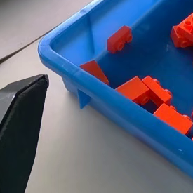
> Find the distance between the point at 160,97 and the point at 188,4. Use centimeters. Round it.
About 15 cm.
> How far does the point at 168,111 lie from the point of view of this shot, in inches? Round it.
9 in, roughly.
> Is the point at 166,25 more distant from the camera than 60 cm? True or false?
false
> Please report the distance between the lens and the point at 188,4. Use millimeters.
318 mm or so.
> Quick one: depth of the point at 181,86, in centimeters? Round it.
Its depth is about 25 cm.
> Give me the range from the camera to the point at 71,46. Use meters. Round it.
Around 0.24 m.
